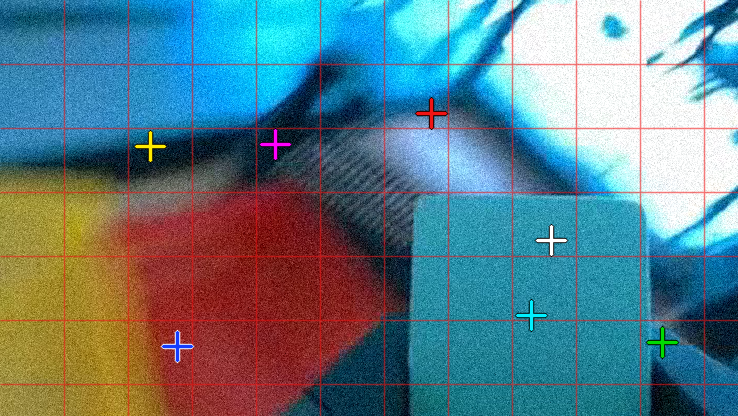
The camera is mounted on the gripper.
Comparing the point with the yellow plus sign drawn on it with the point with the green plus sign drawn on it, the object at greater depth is the point with the yellow plus sign drawn on it.
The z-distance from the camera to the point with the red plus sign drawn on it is 70.9 centimetres.
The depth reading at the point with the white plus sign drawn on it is 8.6 centimetres.
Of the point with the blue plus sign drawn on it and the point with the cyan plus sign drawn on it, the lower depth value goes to the point with the cyan plus sign drawn on it.
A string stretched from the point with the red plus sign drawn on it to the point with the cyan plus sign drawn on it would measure 63.6 centimetres.
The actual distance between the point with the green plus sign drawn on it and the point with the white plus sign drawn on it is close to 2.1 centimetres.
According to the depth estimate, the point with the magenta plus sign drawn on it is 49.8 centimetres from the camera.
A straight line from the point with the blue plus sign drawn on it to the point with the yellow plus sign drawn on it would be 17.1 centimetres long.
